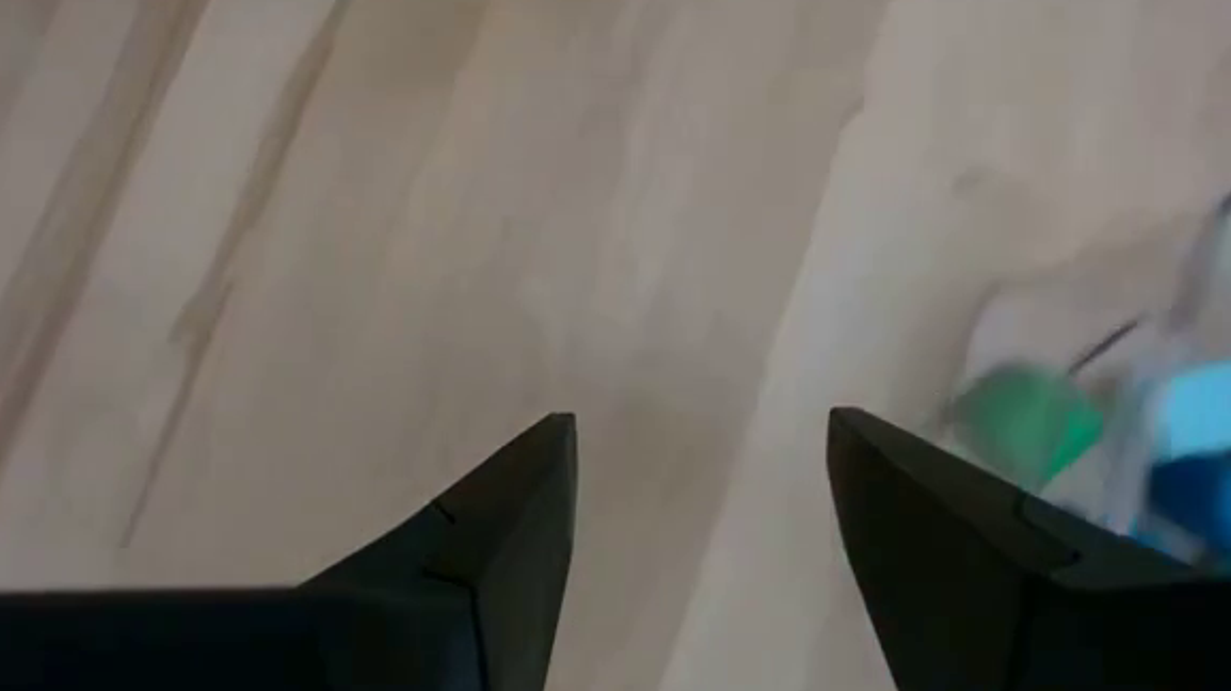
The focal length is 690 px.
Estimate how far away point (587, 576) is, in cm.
24.1
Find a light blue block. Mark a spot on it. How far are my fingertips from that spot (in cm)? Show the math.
Where the fingertips would meet: pixel (697, 442), depth ≈ 10.9 cm
Light blue block: pixel (1210, 410), depth ≈ 24.0 cm
Ahead = object depth - fingertip depth = 24.0 - 10.9 = 13.1 cm
Right of the fingertips ≈ 19.3 cm
Down from the fingertips ≈ 1.2 cm
Total distance = sqrt(ahead^2 + right^2 + down^2) = sqrt(13.1^2 + 19.3^2 + 1.2^2) = 23.4 cm
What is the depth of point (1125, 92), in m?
0.271
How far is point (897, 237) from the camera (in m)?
0.260
